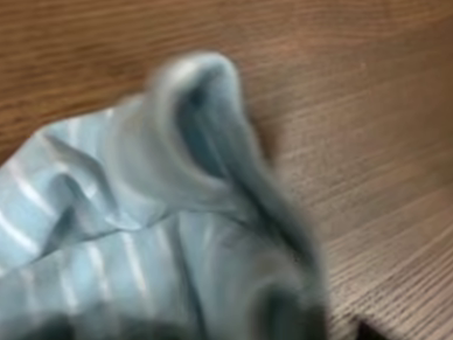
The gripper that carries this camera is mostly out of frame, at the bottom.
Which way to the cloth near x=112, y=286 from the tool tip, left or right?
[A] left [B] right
A

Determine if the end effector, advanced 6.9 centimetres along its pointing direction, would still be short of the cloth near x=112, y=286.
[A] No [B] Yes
A

